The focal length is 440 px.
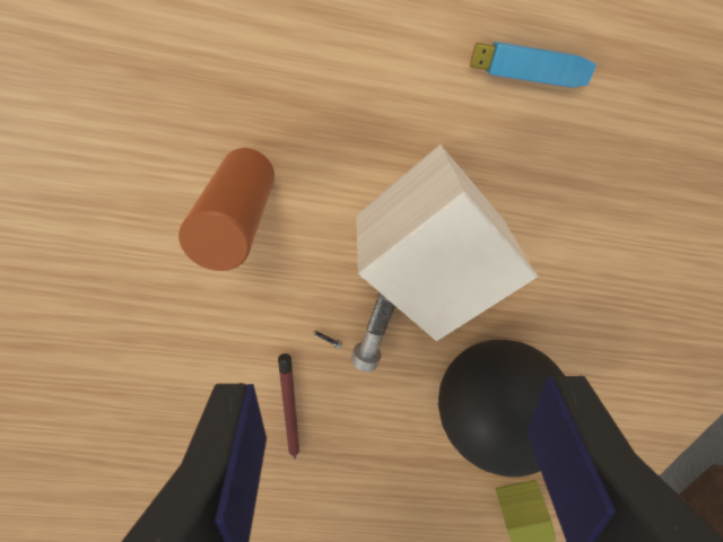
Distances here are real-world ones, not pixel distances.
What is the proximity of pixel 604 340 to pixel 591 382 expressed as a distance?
1.38 inches

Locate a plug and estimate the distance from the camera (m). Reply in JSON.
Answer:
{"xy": [532, 64], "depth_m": 0.156}

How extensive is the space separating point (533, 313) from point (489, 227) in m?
0.10

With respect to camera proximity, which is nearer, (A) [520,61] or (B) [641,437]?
(A) [520,61]

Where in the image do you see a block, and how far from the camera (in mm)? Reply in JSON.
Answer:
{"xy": [438, 247], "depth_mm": 152}

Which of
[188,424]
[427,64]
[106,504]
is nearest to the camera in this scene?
[427,64]

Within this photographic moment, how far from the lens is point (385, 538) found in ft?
1.24

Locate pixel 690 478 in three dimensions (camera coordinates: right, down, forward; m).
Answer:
(1.381, 0.869, 1.833)

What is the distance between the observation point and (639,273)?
22.0cm

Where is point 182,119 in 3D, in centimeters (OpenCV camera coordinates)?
(-7.0, -6.0, 17.1)

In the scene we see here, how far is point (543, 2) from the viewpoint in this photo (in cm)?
15.1

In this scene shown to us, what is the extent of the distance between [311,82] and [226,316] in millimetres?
126

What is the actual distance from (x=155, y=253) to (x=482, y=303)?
0.15m

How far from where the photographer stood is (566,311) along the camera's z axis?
23.3cm

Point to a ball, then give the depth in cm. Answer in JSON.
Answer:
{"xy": [495, 404], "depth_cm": 19.5}

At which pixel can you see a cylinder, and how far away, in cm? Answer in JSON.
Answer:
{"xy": [228, 211], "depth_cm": 13.5}

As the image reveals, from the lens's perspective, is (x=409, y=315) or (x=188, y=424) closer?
(x=409, y=315)

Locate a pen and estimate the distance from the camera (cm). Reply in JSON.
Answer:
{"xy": [288, 403], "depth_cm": 26.0}

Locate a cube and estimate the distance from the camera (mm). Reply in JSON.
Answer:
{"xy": [525, 513], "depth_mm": 312}

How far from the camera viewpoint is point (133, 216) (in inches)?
7.67

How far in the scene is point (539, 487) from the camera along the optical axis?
1.057 feet

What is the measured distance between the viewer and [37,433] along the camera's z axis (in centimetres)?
28.2

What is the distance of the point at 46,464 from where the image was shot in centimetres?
30.3
